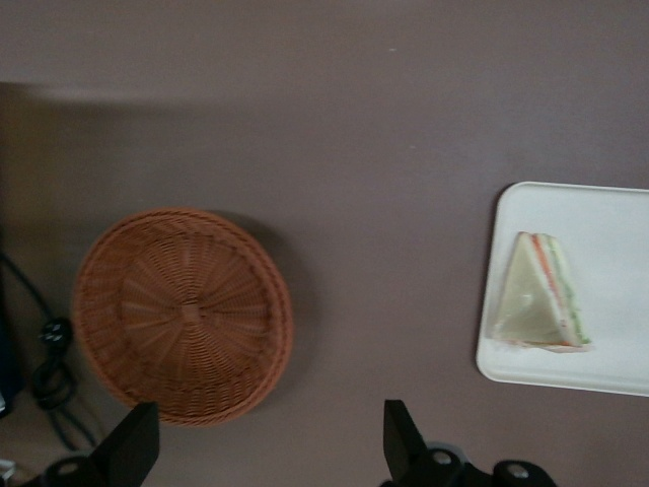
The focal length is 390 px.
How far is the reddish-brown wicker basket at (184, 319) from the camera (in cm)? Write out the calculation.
Real span ≈ 29.1 cm
Edge pixels: (121, 222), (247, 411)
Span in the image = √((247 - 121)² + (411 - 222)²) = 227 px
Distance from the camera = focal length · real span / span in the image = 390 · 29.1 / 227 = 50.0 cm
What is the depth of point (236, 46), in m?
0.509
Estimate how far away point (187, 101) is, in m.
0.523
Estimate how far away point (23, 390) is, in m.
0.595
